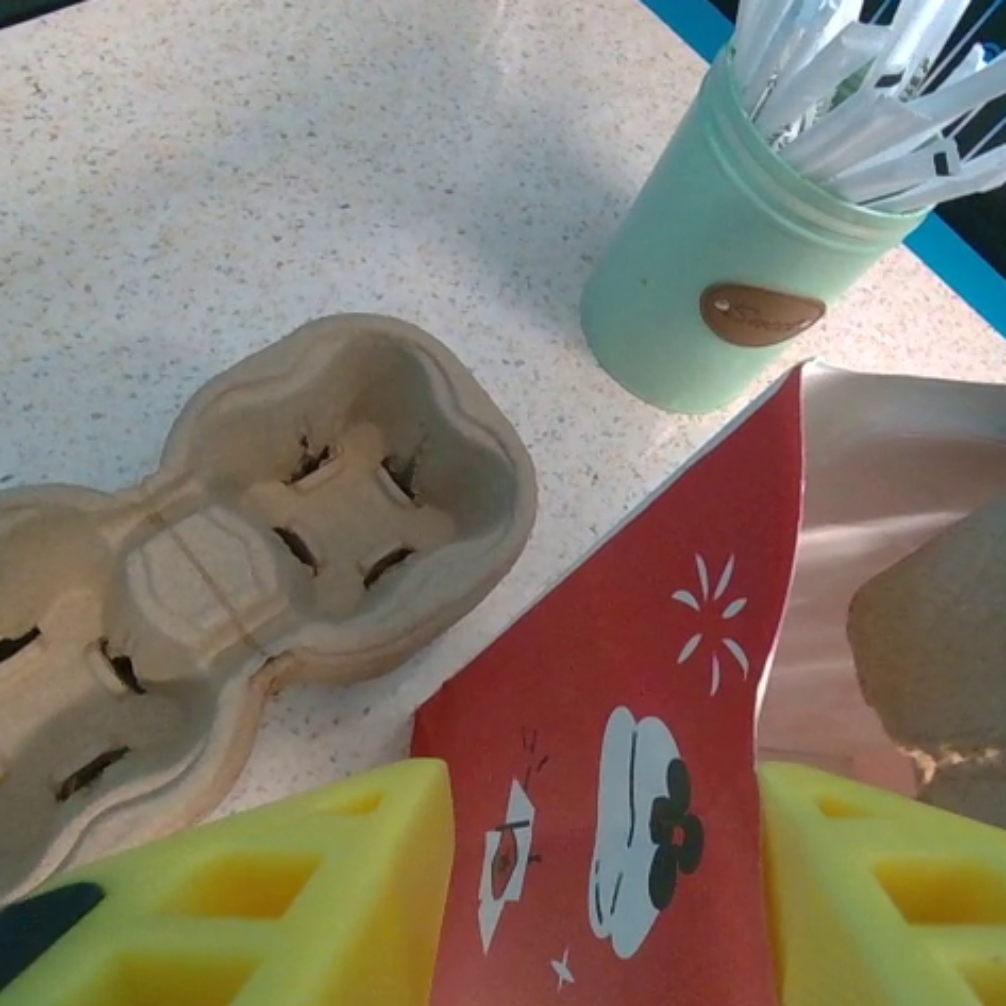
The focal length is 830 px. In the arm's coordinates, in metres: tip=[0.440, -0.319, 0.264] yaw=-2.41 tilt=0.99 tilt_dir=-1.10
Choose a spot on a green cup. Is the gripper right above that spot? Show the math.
Green cup: pixel (730, 254)
Spot straight below the gripper: (349, 877)
Offset right in the picture ~ 0.107 m
Offset up in the picture ~ 0.232 m
Picture right, in the arm's axes = (cos(yaw), sin(yaw)) = (cos(-2.41), sin(-2.41)) = (-0.744, -0.668)
Picture up, in the arm's axes = (-sin(yaw), cos(yaw)) = (0.668, -0.744)
Move = offset right * picture right + offset up * picture up = 0.107 * (-0.744, -0.668) + 0.232 * (0.668, -0.744) = (0.075, -0.244) m
Goal = tip + move = (0.440, -0.319) + (0.075, -0.244) = (0.515, -0.563) m
Length of the move = sqrt(0.075**2 + (-0.244)**2) = 0.255 m
Lined up (within 0.02 m)? 0.255 >= 0.02, so no
